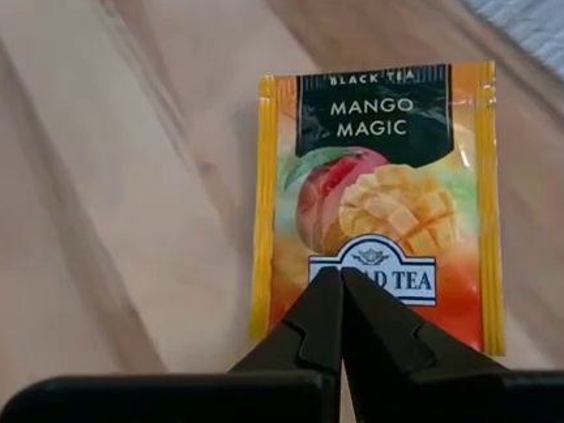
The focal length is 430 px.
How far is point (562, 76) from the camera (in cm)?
10.3
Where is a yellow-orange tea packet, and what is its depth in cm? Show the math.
Location: (377, 195)
Edges: (257, 208), (496, 208)
Size in the image = 496 - 257 = 239 px
True size ≈ 5.8 cm
Depth = focal length * true size / size in the image = 430 * 5.8 / 239 = 10.4 cm
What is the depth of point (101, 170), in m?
0.13
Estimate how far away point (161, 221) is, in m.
0.12
